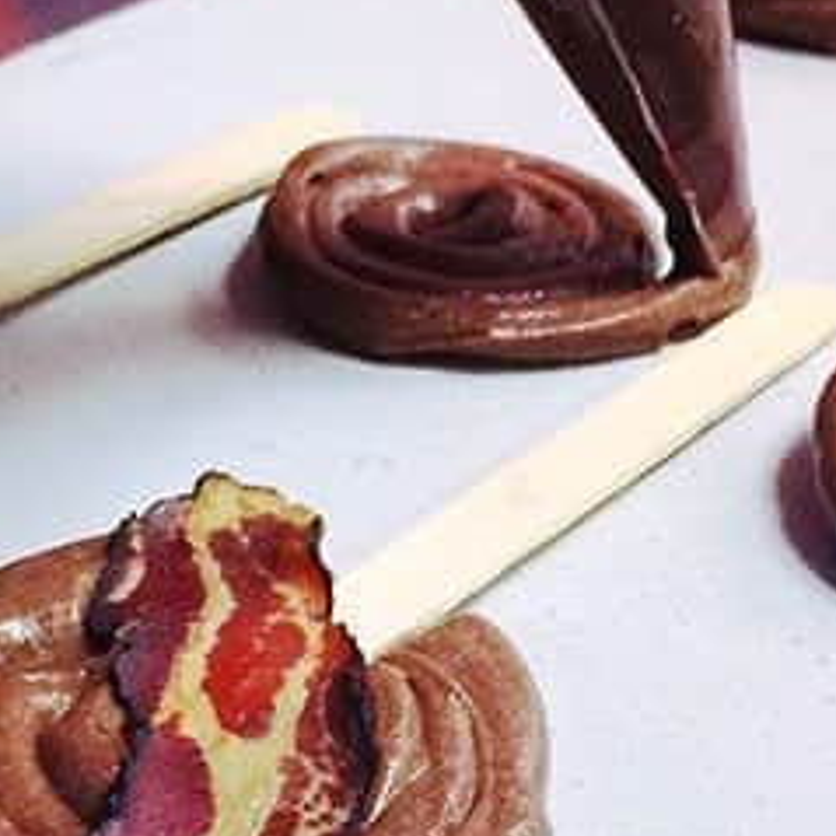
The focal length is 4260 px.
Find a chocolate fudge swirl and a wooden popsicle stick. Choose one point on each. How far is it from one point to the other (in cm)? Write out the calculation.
Chocolate fudge swirl: pixel (57, 753), depth ~ 43.5 cm
Wooden popsicle stick: pixel (582, 466), depth ~ 48.4 cm
Difference in the image plane ~ 6.6 cm
Depth difference = 48.4 - 43.5 = 4.9 cm
Straight-line distance = sqrt(difference in the image plane**2 + depth difference**2) = sqrt(6.6**2 + 4.9**2) = 8.2 cm
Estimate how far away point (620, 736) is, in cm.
45.1
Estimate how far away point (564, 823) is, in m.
0.439
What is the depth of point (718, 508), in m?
0.487
